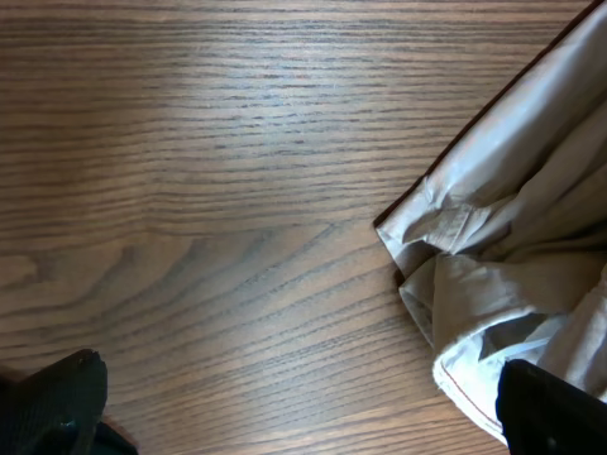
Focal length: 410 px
| the pale beige garment at (501, 234) sideways distance from gripper (m) | 0.107 to the right |
| the pale beige garment at (501, 234) along-axis offset from the gripper tips (m) | 0.129 |
